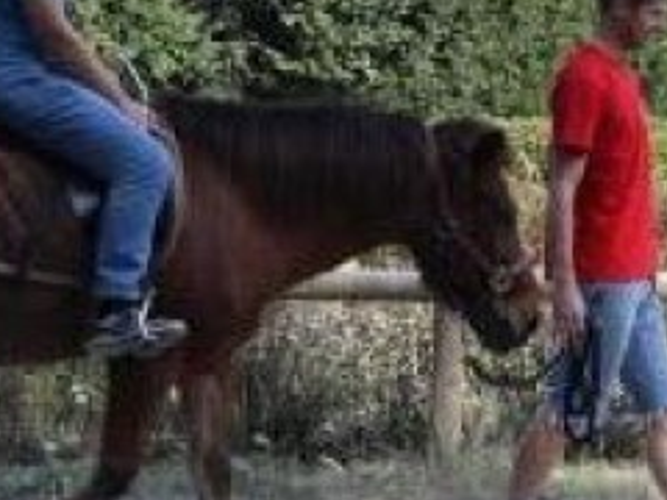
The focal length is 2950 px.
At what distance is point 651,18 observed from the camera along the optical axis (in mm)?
9141

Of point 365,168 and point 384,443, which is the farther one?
point 384,443

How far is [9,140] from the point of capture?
8.70 meters

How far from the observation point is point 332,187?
9.16 meters

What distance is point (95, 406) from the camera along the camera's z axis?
11294 mm

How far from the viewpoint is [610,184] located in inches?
360

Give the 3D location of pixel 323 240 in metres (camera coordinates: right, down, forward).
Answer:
(-0.03, -0.03, 9.19)

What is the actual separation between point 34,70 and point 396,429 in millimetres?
3327

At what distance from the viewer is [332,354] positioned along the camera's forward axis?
11.5m

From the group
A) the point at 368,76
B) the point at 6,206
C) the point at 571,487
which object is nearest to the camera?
the point at 6,206

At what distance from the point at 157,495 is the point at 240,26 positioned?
15873 millimetres

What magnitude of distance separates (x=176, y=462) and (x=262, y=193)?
2283mm

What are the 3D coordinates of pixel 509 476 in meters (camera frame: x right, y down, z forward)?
(0.61, 0.78, 10.20)

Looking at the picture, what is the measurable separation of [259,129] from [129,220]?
74 centimetres

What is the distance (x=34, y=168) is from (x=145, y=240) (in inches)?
16.1

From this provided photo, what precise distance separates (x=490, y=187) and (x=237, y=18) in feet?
55.8

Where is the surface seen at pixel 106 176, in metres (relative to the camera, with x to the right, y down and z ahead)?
(-0.65, -0.21, 8.52)

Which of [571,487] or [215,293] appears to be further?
[571,487]

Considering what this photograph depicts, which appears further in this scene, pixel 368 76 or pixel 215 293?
pixel 368 76

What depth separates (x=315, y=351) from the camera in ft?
37.6

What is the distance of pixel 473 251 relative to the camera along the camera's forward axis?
9.33 m

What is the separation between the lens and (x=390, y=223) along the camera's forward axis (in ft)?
30.4

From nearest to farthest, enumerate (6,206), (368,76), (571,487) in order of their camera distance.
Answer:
1. (6,206)
2. (571,487)
3. (368,76)
